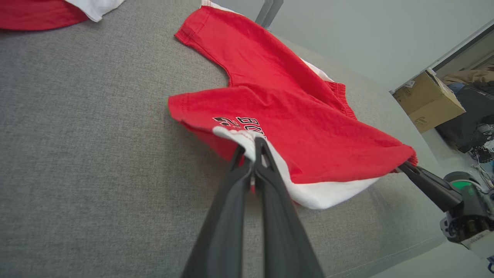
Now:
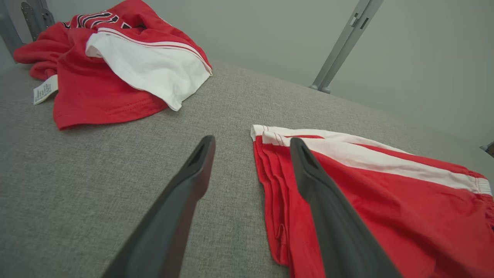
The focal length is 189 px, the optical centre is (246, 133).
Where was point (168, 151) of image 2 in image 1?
[91, 58]
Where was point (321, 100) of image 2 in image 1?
hidden
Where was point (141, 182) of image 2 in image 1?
[67, 83]
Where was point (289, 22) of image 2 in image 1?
out of view
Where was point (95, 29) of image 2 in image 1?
out of view
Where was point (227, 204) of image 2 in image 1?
[154, 102]
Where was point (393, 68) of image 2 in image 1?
[325, 12]
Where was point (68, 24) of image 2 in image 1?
out of view
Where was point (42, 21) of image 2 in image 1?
out of view
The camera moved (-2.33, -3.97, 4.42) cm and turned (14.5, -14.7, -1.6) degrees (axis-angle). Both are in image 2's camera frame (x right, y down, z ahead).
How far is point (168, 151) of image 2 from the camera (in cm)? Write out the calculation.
In image 1: (91, 58)
Lens distortion: too large to triangulate
Estimated depth: about 16.7 cm
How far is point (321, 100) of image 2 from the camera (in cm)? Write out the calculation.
In image 1: hidden, so can't triangulate
Estimated depth: about 33.0 cm
